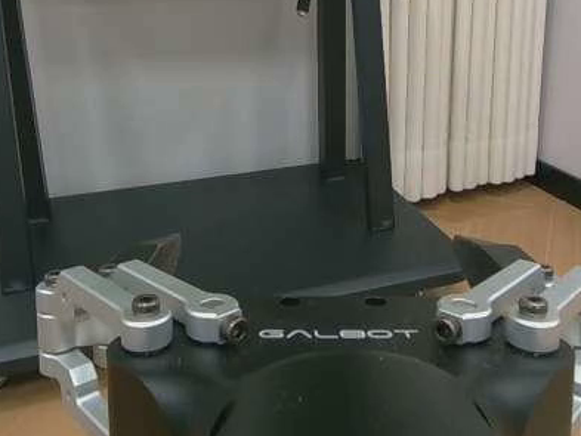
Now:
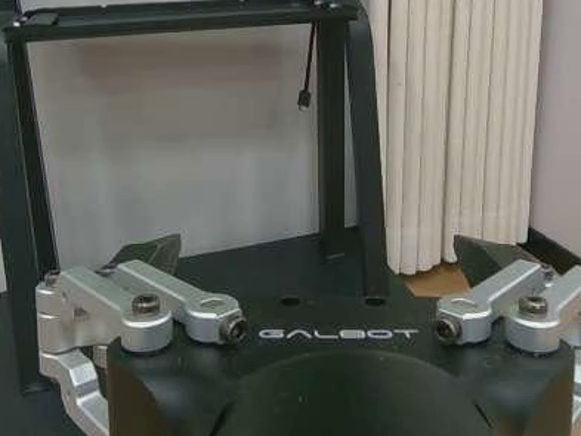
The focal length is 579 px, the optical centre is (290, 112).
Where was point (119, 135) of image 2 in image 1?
[109, 49]
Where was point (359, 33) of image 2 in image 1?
out of view
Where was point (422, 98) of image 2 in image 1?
[426, 11]
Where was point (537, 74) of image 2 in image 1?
out of view
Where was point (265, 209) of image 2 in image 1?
[263, 136]
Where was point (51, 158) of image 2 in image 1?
[38, 71]
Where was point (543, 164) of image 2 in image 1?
[552, 91]
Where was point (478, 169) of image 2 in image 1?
[485, 92]
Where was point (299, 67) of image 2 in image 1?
out of view
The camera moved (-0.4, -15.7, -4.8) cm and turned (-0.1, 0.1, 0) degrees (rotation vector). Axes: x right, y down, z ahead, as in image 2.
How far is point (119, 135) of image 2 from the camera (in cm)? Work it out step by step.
Same point in image 1: (109, 49)
Lens distortion: small
Corrected for the turn = (109, 49) rotated by (0.1, -0.1, 0) degrees = (108, 48)
Disparity in y = 48 - 135 = -87 px
Pixels from centre = 48 - 112 = -64 px
Depth = (focal length * move down - pixels from centre * move ahead) / disparity = (579 * (-15.7) - (-64) * (-4.8)) / (-87) = (-9090.3 - 307.2) / (-87) = -9397.5 / (-87) = 108.0 cm
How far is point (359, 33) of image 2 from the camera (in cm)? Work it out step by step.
Same point in image 1: out of view, so can't triangulate
Depth ≈ 88.0 cm
